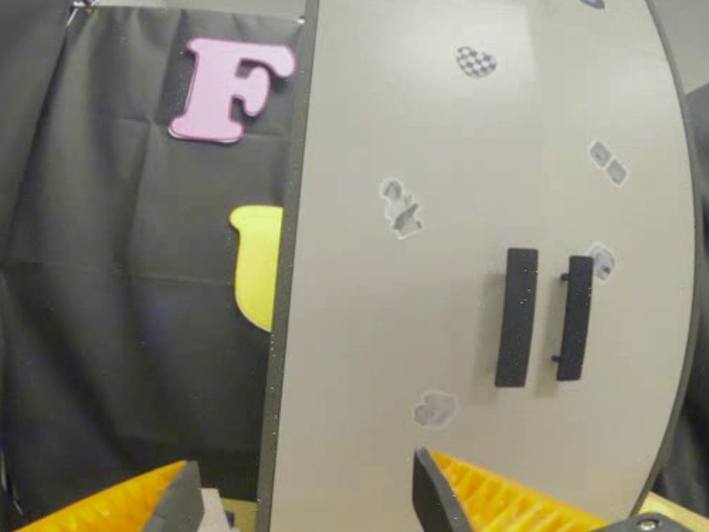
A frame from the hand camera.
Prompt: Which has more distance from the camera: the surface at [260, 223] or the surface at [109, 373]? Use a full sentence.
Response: Comparing the surface at [109, 373] with the surface at [260, 223], the object at greater depth is the surface at [260, 223].

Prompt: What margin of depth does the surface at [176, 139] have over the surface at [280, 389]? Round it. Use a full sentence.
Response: Behind the surface at [280, 389], at a greater camera distance, sits the surface at [176, 139], by 21 inches.

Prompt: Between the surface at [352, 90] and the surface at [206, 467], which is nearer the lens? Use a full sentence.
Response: When the surface at [206, 467] and the surface at [352, 90] are compared by distance to the camera, the closer is the surface at [352, 90].

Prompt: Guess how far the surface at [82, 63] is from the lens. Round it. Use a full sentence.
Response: Seen from the camera, the surface at [82, 63] lies at a depth of 36 inches.

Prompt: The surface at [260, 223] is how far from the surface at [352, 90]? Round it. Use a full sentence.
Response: A string stretched from the surface at [352, 90] to the surface at [260, 223] would measure 23 inches.

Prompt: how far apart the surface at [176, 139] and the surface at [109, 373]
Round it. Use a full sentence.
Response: As the crow flies, the surface at [176, 139] to the surface at [109, 373] is 25 inches.

